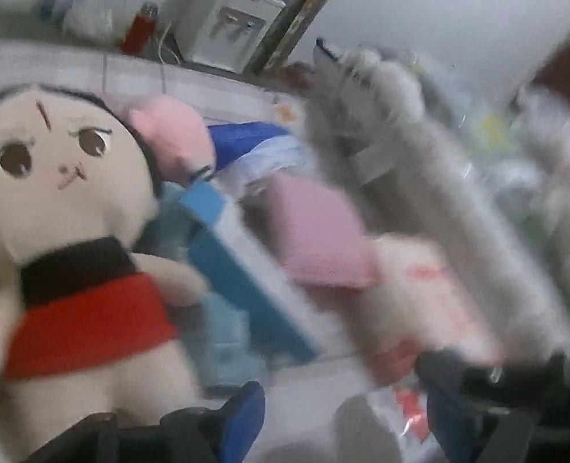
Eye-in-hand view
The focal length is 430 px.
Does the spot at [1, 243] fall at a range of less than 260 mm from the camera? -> Yes.
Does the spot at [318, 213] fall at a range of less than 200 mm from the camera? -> No.
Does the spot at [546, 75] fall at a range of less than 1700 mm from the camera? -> No.
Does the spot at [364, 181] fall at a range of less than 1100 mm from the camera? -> Yes.
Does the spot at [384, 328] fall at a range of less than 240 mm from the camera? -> No.
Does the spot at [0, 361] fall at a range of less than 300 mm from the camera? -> Yes.
